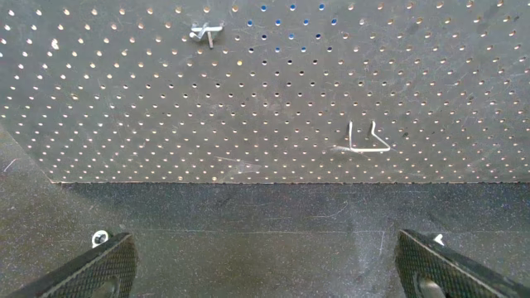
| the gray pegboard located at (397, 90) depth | 293 mm |
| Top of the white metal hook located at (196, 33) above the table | 228 mm |
